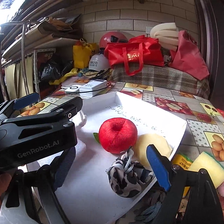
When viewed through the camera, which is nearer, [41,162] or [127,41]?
[41,162]

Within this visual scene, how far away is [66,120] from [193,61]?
77.3cm

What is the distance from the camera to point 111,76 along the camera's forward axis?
753 mm

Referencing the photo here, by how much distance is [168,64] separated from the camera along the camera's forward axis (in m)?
0.683

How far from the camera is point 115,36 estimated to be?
0.698m

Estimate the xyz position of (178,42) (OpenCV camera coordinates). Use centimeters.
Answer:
(44.6, -47.5, 49.2)

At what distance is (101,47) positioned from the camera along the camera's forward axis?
30.75 inches

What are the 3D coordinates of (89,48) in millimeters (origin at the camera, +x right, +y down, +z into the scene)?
(-197, -582, 823)

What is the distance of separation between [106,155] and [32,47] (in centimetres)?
109.3

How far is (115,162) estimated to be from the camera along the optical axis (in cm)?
12.6

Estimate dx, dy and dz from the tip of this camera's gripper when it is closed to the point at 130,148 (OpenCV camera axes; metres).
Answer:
(0.025, 0.009, 0.011)

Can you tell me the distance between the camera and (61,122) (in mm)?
80

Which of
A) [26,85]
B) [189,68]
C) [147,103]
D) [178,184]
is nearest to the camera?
[178,184]

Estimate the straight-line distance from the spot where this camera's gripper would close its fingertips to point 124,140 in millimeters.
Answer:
37

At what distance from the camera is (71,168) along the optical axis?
14.8 cm

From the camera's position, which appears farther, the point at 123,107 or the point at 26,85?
the point at 26,85

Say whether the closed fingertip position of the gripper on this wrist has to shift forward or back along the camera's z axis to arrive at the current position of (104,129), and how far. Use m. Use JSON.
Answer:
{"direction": "forward", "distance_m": 0.045}

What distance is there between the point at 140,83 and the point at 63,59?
2.950ft

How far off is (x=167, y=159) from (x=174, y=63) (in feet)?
2.485

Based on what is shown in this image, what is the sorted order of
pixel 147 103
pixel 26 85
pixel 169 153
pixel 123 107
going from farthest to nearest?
pixel 26 85 → pixel 123 107 → pixel 147 103 → pixel 169 153

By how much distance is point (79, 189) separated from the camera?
11.8cm

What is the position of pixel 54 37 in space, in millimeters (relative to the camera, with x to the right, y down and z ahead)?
(-423, -564, 563)

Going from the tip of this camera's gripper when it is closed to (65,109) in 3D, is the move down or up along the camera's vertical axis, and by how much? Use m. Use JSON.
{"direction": "up", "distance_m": 0.045}

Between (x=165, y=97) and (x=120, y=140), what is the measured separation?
402 millimetres

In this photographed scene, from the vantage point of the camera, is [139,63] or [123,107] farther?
[139,63]

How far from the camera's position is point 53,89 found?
108.8 centimetres

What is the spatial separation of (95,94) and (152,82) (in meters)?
0.431
